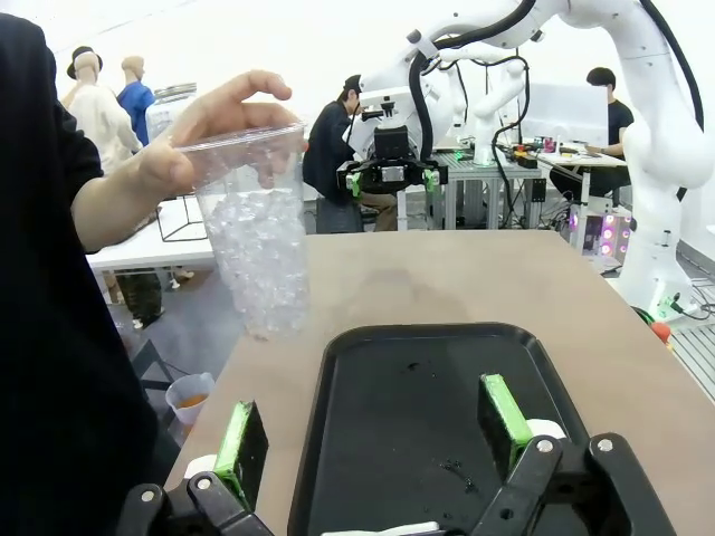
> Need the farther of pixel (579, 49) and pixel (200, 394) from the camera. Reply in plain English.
That's pixel (579, 49).
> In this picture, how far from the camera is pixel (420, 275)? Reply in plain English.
It's 0.69 m away.
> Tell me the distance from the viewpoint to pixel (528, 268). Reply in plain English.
The depth is 0.69 m.
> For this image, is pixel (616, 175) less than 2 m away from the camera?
no
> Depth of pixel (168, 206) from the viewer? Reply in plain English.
Close to 1.23 m.
